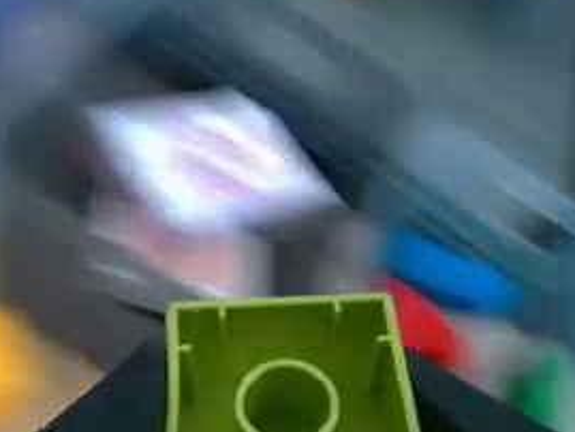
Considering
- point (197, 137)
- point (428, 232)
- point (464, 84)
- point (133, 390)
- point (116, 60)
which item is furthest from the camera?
point (464, 84)

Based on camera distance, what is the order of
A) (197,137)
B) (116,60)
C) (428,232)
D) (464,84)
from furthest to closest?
(464,84) > (428,232) > (197,137) > (116,60)

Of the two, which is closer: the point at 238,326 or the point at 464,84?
the point at 238,326

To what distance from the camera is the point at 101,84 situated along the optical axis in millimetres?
296

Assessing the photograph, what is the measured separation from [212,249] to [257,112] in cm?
9.4

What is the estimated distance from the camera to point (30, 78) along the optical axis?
355 mm

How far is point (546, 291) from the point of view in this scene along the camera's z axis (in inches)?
15.11

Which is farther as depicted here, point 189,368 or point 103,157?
point 103,157

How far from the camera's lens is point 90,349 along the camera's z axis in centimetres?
26.5

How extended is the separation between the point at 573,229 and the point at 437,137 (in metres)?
0.091

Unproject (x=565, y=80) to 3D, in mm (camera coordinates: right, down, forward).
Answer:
(1016, -496, 2714)

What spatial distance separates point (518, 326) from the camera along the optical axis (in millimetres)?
379

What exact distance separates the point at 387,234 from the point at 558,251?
0.366 ft

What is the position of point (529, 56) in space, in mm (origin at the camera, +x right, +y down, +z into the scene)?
(881, -583, 2705)

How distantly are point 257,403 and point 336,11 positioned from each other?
2215 mm

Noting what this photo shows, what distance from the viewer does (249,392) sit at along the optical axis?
0.290 feet

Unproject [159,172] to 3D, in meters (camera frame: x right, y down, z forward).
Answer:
(-0.056, -0.019, 0.299)

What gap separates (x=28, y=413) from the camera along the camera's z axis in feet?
0.811

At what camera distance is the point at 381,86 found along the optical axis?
37.1 cm

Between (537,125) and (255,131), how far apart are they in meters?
2.163

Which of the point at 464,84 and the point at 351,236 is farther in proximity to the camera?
the point at 464,84

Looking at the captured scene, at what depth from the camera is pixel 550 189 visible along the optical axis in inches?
14.54

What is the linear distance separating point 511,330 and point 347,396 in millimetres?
305
